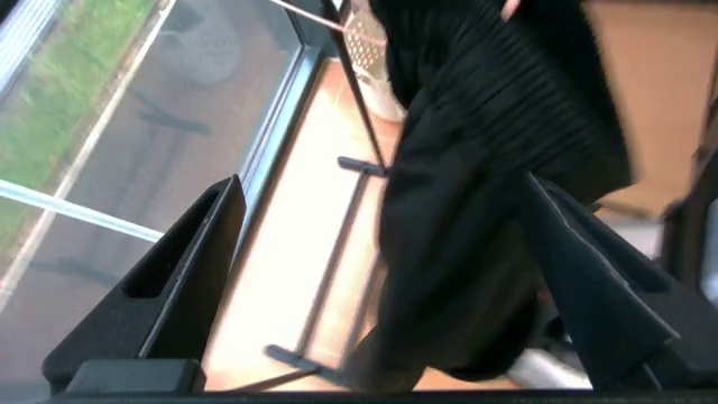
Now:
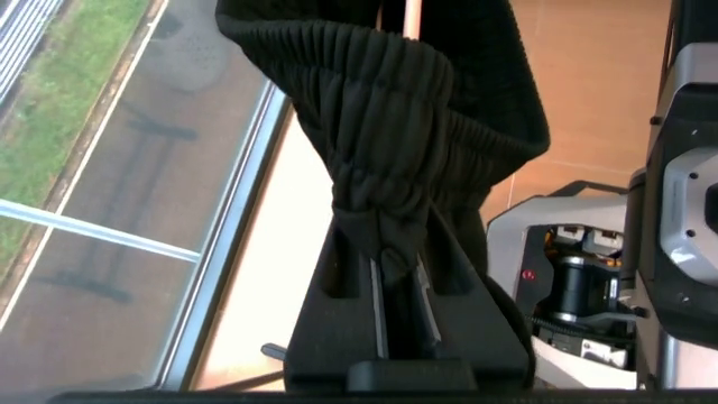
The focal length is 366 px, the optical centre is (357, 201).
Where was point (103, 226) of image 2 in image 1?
[107, 214]
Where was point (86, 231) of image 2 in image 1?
[90, 218]
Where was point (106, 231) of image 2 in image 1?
[109, 220]
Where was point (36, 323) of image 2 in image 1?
[35, 310]
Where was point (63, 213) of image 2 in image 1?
[66, 199]
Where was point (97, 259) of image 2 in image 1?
[98, 248]
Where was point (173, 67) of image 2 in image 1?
[186, 57]
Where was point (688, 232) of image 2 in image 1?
out of view
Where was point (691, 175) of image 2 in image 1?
out of view
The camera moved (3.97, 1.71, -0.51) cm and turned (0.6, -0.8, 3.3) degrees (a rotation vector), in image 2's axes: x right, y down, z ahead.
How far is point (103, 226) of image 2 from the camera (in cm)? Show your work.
Same point in image 1: (107, 214)
Lens distortion: small
Corrected for the turn = (107, 214) rotated by (-0.6, 0.8, -3.3) degrees = (116, 232)
Shift in x = 116 - 103 = 13 px
Pixels from centre = 116 - 357 = -241 px
Depth = (focal length · move right - pixels from centre · move ahead) / shift = (366 · 3.97 - (-241) · (-0.51)) / 13 = (1453.02 - 122.91) / 13 = 1330.11 / 13 = 102.3 cm
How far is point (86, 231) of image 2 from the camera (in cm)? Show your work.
Same point in image 1: (90, 218)
Lens distortion: small
Corrected for the turn = (90, 218) rotated by (-0.6, 0.8, -3.3) degrees = (99, 237)
Shift in x = 99 - 86 = 13 px
Pixels from centre = 99 - 357 = -258 px
Depth = (focal length · move right - pixels from centre · move ahead) / shift = (366 · 3.97 - (-258) · (-0.51)) / 13 = (1453.02 - 131.58) / 13 = 1321.44 / 13 = 101.6 cm
